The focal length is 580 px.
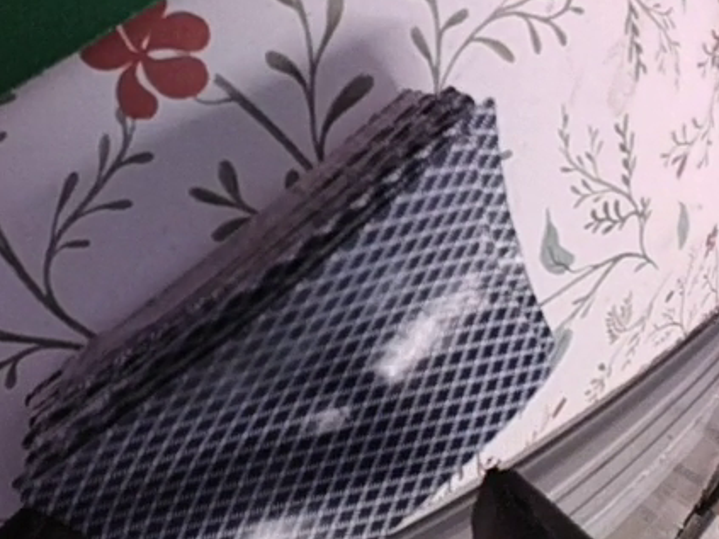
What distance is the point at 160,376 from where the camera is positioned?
0.069 metres

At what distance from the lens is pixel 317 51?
0.294 ft

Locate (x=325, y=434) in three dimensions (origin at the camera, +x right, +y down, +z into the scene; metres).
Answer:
(-0.005, 0.026, 0.088)

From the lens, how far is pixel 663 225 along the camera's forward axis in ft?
0.685

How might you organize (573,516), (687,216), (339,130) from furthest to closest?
(573,516), (687,216), (339,130)

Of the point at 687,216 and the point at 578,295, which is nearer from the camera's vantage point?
the point at 578,295

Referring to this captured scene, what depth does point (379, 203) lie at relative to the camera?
0.261ft

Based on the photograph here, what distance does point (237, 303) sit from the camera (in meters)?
0.073

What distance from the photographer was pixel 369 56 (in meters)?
0.096

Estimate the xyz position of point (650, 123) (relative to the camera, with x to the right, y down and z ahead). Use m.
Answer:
(0.097, -0.045, 0.172)

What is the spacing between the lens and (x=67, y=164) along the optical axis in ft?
0.236

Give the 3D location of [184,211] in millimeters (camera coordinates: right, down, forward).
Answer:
(-27, -9, 87)

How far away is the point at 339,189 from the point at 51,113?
42 mm

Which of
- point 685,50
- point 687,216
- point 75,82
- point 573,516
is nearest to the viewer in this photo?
point 75,82

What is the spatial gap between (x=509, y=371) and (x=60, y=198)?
0.084m

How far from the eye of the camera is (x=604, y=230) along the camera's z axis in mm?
175

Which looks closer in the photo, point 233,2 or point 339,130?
point 233,2

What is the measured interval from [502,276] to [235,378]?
1.96 inches

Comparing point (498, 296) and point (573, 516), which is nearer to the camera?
point (498, 296)

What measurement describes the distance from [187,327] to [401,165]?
0.037m

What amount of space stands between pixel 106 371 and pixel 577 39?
0.423 feet

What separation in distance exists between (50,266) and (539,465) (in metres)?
0.206

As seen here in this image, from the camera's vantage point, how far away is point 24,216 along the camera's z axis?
0.071 m
